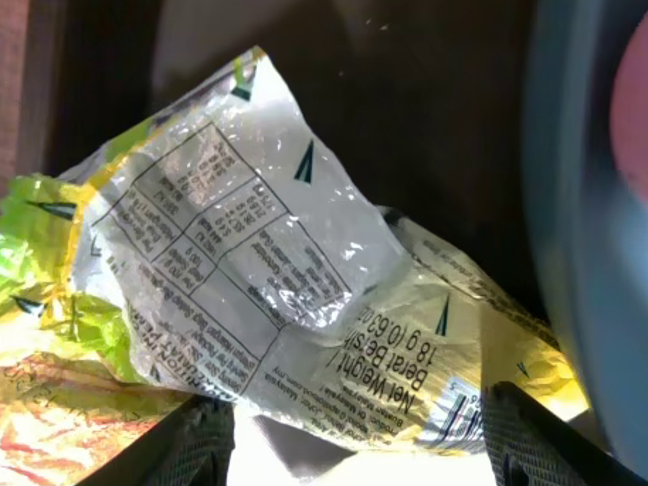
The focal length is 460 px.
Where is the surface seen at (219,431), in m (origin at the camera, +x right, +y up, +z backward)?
(-0.020, -0.036, -0.089)

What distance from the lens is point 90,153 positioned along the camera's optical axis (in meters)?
0.096

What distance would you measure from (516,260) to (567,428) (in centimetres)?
4.6

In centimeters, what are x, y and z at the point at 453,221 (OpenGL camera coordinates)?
(2.9, 0.5, -10.3)

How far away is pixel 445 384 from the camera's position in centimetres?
9.1

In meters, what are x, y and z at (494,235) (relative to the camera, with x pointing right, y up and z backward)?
(0.040, 0.002, -0.104)

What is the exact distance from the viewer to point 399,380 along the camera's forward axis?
0.293 feet

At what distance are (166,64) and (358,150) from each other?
0.041 m

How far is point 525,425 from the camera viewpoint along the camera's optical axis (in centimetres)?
7.2

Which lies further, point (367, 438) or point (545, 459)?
point (367, 438)

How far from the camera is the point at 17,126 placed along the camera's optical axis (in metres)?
0.093

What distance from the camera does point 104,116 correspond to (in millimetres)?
94

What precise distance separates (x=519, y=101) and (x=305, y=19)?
4.8 centimetres

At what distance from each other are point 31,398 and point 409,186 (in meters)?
0.082

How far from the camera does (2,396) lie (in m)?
0.084

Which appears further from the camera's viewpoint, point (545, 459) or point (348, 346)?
point (348, 346)

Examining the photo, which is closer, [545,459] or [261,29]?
[545,459]

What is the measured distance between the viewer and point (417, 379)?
0.090 m

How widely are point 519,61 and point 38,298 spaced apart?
0.101 metres

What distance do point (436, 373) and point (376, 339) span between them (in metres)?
0.014

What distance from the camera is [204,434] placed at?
8.1cm
